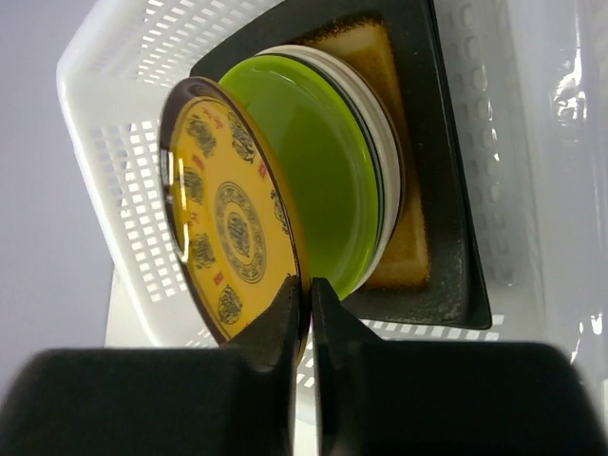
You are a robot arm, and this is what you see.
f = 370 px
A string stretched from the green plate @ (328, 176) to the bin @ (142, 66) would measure 0.20 m.
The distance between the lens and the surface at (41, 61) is 0.34 m.
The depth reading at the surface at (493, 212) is 0.21 m.
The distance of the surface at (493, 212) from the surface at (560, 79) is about 0.12 m.
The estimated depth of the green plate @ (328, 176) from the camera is 0.18 m.
